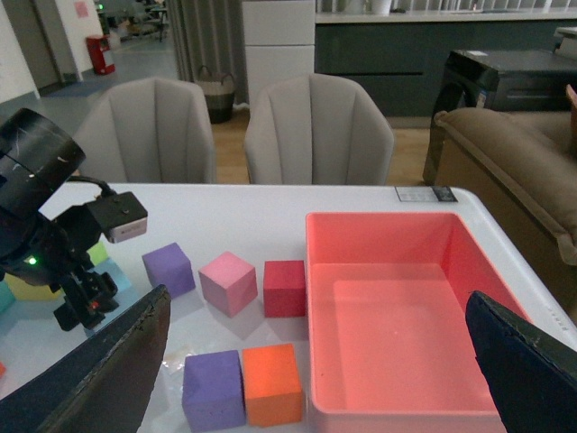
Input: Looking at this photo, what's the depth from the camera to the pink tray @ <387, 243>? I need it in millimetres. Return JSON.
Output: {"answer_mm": 599}
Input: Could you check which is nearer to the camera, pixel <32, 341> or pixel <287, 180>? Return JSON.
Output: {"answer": "pixel <32, 341>"}
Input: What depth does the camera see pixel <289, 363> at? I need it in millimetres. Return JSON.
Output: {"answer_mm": 394}
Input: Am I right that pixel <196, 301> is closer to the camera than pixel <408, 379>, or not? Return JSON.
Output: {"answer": false}
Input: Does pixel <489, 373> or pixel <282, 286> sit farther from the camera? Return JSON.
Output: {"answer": "pixel <282, 286>"}
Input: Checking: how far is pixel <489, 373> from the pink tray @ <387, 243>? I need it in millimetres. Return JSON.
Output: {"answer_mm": 522}
